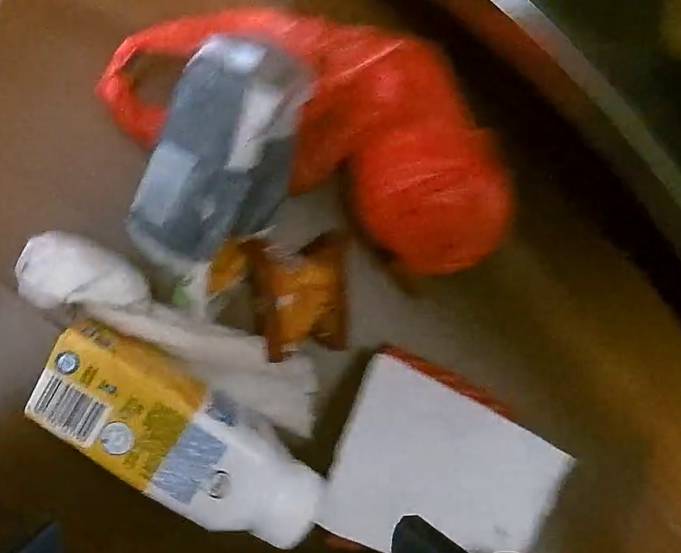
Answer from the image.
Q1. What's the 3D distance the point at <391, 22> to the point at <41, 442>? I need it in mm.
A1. 281

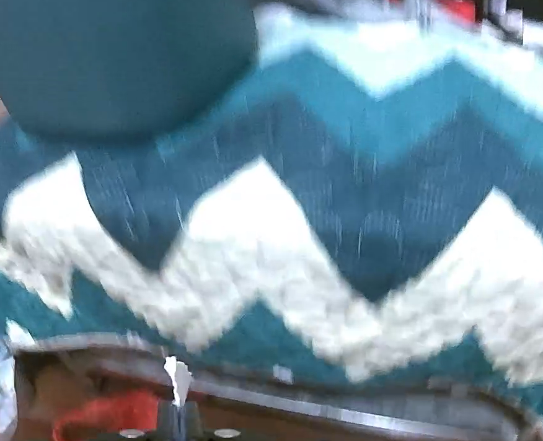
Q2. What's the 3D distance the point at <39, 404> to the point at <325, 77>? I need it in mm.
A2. 602

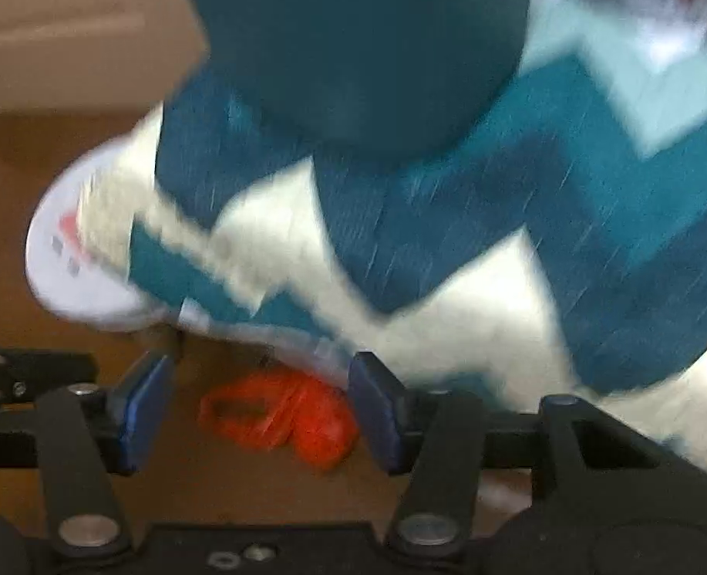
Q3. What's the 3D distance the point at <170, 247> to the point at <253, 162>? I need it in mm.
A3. 117

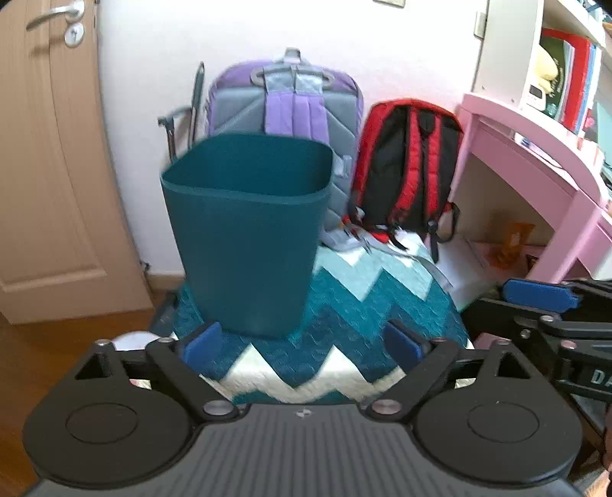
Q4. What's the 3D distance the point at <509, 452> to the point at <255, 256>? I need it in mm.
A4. 340

